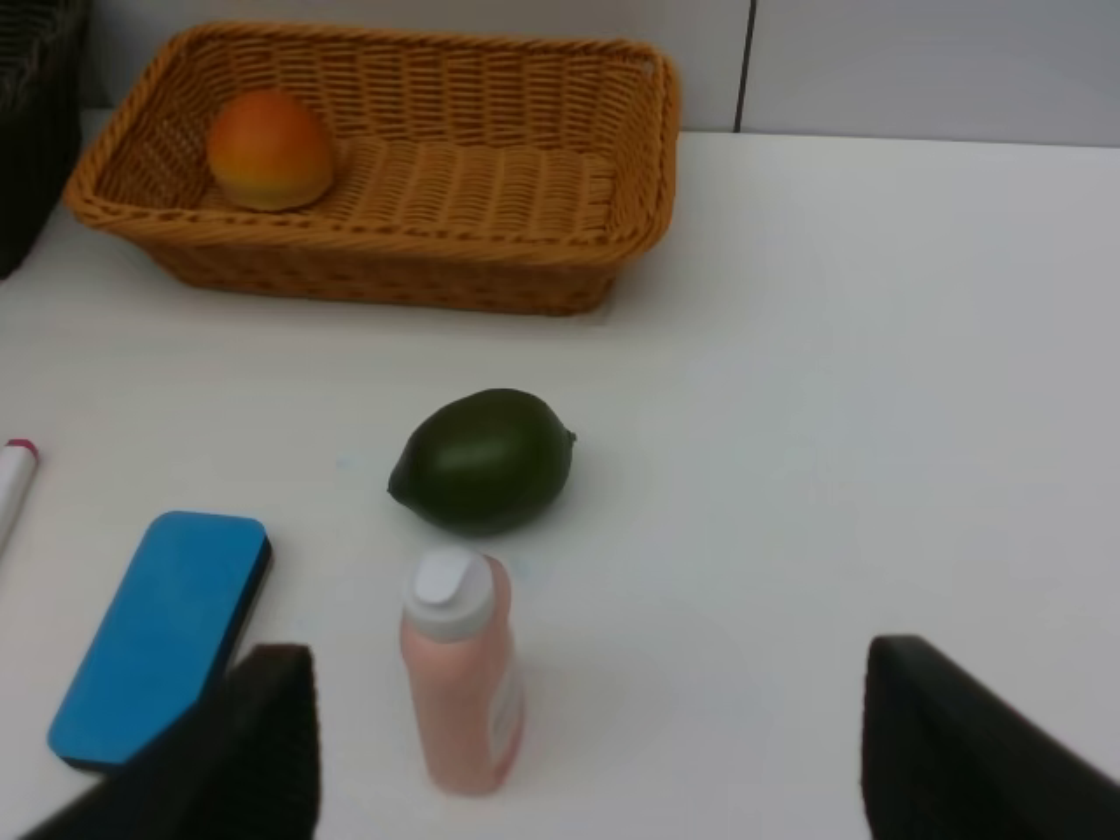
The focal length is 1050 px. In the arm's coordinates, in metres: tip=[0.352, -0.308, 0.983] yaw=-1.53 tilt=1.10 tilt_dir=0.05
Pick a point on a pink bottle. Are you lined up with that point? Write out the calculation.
Pink bottle: at (459, 671)
Where the gripper would land if it went straight down: below the image
Error right in the image ≈ -0.037 m
Error up in the image ≈ 0.093 m
Image right, in the arm's axes = (cos(yaw), sin(yaw)) = (cos(-1.53), sin(-1.53)) = (0.041, -0.999)
Image up, in the arm's axes = (-sin(yaw), cos(yaw)) = (0.999, 0.041)
Move = error right · image right + error up · image up = -0.037 · (0.041, -0.999) + 0.093 · (0.999, 0.041) = (0.091, 0.041) m
Target = tip + move = (0.352, -0.308) + (0.091, 0.041) = (0.443, -0.267) m
Distance to move = √(0.091² + 0.041²) = 0.100 m
Lined up (within 0.02 m)? 0.100 ≥ 0.02, so no
